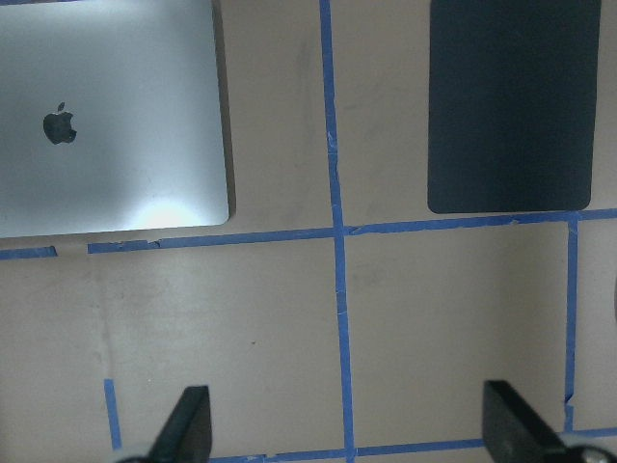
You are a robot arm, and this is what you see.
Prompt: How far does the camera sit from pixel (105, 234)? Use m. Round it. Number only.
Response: 0.44

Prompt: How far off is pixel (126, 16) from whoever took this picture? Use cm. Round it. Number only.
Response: 41

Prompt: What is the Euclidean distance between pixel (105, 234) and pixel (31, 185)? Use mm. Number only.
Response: 82

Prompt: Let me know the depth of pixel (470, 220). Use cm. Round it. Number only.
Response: 45

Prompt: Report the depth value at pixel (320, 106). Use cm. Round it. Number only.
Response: 43

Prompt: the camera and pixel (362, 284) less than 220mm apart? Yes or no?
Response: no

